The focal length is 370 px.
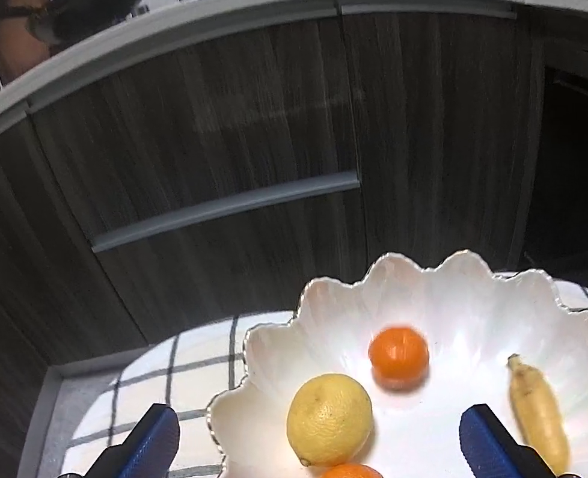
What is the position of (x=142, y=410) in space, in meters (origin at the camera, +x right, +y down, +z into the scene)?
(-0.141, 0.149, 0.289)

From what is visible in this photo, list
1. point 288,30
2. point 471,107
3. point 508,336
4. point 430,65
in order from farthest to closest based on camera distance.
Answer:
point 471,107, point 430,65, point 288,30, point 508,336

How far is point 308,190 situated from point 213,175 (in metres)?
0.186

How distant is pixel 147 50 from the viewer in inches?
21.46

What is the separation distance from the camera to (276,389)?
0.241 metres

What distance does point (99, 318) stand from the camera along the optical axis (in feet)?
2.768

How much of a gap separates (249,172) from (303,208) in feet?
0.440

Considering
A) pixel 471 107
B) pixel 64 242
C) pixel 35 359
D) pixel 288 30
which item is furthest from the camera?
pixel 35 359

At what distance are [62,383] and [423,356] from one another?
116.7 centimetres

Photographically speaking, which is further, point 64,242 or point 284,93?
point 64,242

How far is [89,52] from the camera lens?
1.679 feet

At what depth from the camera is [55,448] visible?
0.764 m

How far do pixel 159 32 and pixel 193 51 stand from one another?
0.237ft

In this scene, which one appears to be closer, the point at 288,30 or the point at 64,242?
the point at 288,30

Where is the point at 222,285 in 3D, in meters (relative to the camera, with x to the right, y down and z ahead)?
(-0.164, 0.102, 0.828)

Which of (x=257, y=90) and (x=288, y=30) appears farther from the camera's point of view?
(x=257, y=90)

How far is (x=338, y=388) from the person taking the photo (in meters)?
0.209

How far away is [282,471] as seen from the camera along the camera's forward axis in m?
0.204

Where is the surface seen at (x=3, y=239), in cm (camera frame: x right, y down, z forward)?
(-68.4, -3.8, 67.8)

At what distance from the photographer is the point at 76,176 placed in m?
0.648

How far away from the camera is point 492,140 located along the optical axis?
0.690 meters

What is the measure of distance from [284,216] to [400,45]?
40.6 cm

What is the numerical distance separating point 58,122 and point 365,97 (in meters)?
0.577
